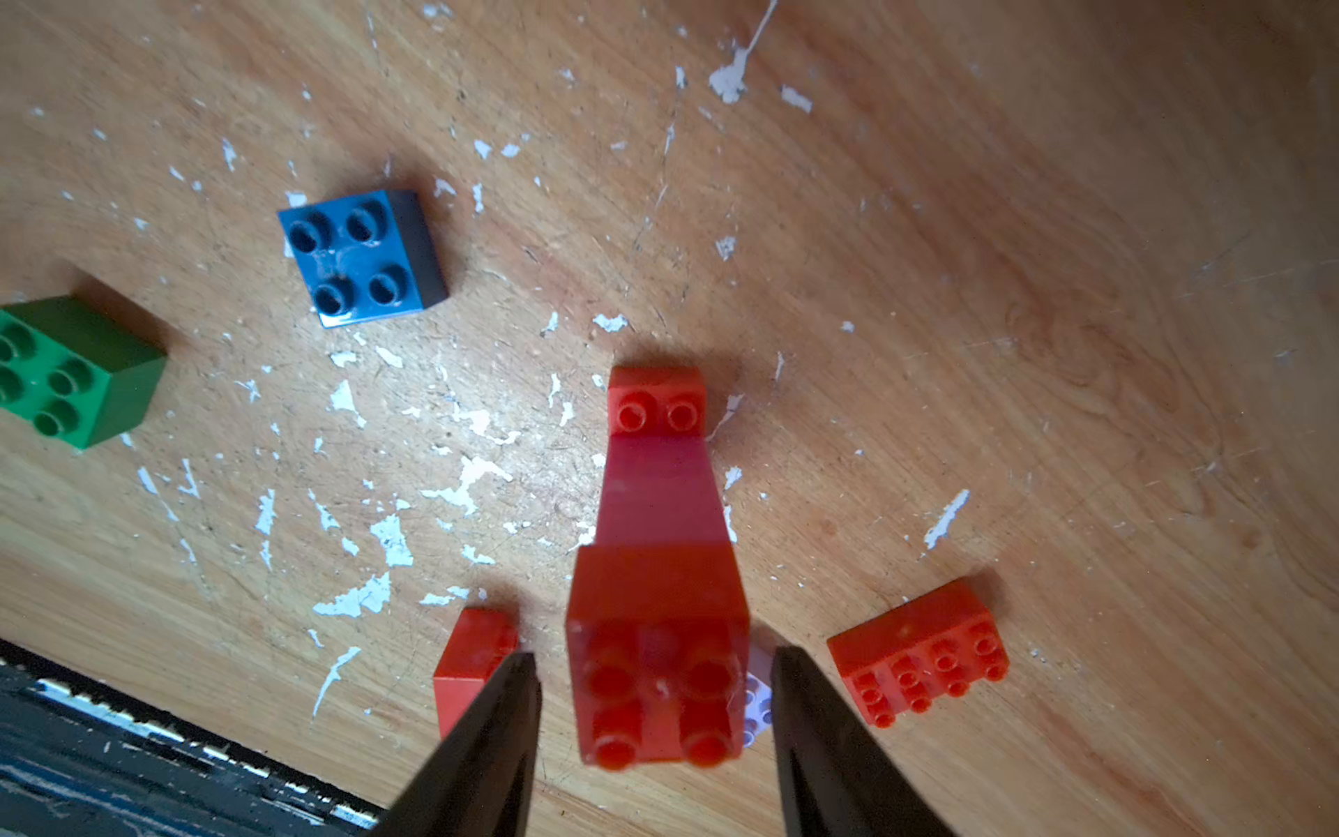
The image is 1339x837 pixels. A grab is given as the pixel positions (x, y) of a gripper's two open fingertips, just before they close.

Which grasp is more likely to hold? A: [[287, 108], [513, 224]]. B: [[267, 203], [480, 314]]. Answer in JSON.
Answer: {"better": "B", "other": "slips"}

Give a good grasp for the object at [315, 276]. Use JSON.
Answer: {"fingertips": [[296, 273], [463, 241]]}

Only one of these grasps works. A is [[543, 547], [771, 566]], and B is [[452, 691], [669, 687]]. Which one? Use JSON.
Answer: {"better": "A", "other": "slips"}

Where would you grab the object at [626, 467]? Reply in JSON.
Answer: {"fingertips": [[535, 563], [778, 561]]}

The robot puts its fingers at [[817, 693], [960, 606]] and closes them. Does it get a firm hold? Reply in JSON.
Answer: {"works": false, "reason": "finger_hits_object"}

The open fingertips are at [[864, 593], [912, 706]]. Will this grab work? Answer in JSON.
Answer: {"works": true}

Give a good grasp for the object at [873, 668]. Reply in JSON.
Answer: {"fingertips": [[826, 684], [1012, 625]]}

